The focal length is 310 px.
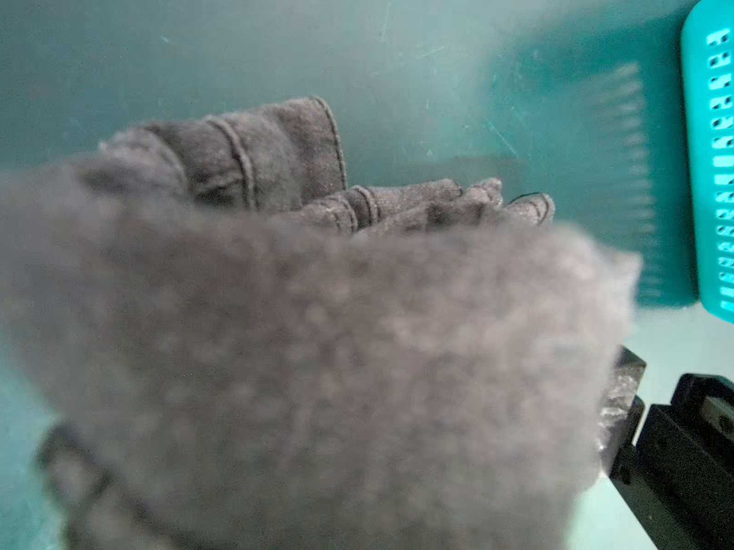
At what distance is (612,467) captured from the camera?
159 millimetres

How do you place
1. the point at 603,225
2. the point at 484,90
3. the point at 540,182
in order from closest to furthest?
1. the point at 484,90
2. the point at 540,182
3. the point at 603,225

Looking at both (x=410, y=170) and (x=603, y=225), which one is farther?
(x=603, y=225)

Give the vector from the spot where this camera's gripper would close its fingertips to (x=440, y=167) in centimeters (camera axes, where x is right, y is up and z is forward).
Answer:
(3.7, 9.1, 3.4)

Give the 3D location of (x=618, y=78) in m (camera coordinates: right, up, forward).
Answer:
(0.133, 0.098, 0.172)

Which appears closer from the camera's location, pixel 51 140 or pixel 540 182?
pixel 51 140

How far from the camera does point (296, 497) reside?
0.07 meters

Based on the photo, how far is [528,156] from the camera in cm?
15.2

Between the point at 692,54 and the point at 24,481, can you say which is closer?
the point at 24,481

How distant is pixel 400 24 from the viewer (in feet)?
0.38

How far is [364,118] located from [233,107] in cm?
4.6

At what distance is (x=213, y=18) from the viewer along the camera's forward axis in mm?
89

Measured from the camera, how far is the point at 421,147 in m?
0.12

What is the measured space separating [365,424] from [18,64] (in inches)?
4.93

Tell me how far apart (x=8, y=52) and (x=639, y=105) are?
0.886 feet

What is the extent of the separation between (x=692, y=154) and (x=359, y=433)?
10.20 inches

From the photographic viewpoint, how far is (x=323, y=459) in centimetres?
7.5

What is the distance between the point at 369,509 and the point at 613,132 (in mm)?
209

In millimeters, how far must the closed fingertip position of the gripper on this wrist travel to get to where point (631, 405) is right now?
141

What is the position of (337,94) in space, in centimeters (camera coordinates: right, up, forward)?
(-1.1, 6.0, 10.8)

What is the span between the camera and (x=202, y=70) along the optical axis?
0.09m

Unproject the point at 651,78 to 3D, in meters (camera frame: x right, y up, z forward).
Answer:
(0.159, 0.104, 0.183)

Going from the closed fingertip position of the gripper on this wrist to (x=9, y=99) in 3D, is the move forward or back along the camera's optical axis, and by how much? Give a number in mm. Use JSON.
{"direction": "back", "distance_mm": 23}

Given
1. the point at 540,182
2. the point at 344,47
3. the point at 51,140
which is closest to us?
the point at 51,140

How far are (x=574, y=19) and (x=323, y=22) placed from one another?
0.430 ft

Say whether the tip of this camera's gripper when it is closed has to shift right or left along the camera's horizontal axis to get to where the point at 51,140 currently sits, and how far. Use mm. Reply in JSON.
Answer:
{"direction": "left", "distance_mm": 80}

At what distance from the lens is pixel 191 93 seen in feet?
0.29
